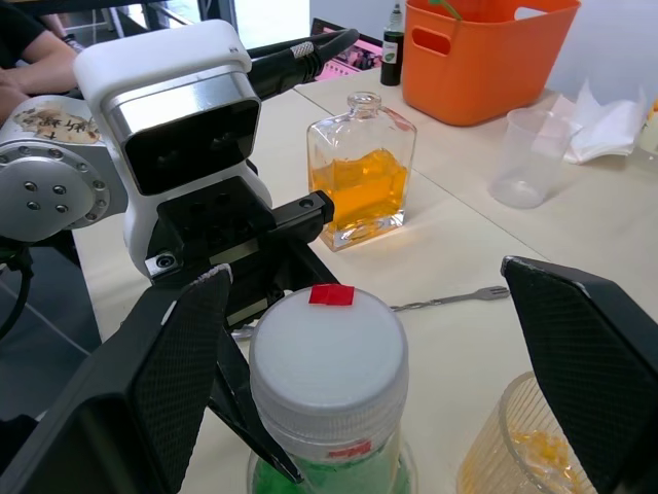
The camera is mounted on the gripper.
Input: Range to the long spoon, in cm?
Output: The distance between the camera and the long spoon comes out to 35.8 centimetres.
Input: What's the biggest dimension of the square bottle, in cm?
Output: Lengthwise, the square bottle comes in at around 14.5 centimetres.
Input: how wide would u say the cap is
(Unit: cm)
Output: The cap is approximately 3.4 centimetres in width.
